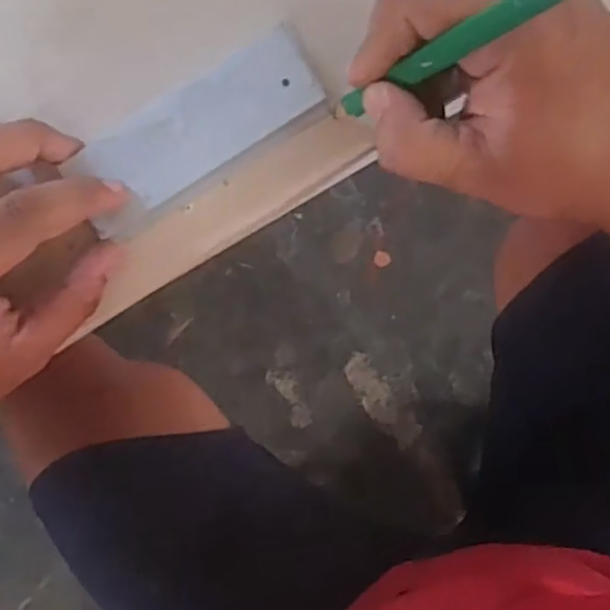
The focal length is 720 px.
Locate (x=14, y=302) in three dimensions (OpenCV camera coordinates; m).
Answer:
(-0.131, -0.001, 0.331)

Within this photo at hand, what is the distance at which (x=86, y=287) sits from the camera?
32.4cm

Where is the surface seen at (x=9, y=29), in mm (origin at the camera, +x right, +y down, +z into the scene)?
(-141, -132, 354)

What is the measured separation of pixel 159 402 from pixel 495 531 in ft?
0.985

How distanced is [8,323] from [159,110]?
0.375 ft

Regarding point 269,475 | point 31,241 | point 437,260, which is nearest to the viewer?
point 31,241

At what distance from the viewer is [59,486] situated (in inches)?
21.92

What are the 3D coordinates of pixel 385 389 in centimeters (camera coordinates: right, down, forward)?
(10.2, 10.6, 90.1)

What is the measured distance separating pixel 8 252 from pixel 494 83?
7.82 inches

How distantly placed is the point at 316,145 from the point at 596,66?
0.126m

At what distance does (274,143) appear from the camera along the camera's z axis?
34.0cm

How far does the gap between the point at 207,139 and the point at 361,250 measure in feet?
1.908

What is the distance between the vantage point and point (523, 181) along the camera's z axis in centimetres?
27.7

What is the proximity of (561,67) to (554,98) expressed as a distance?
0.011 m

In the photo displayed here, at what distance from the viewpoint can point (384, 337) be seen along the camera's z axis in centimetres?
89.4

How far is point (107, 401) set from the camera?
21.59 inches

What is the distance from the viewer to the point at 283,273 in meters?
0.902

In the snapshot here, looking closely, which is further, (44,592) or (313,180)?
(44,592)

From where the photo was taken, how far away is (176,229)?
34.5 centimetres

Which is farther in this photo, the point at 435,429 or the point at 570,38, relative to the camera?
the point at 435,429

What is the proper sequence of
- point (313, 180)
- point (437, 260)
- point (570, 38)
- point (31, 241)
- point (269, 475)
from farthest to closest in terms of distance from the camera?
1. point (437, 260)
2. point (269, 475)
3. point (313, 180)
4. point (31, 241)
5. point (570, 38)

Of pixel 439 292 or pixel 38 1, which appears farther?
pixel 439 292

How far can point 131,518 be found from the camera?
56.2cm
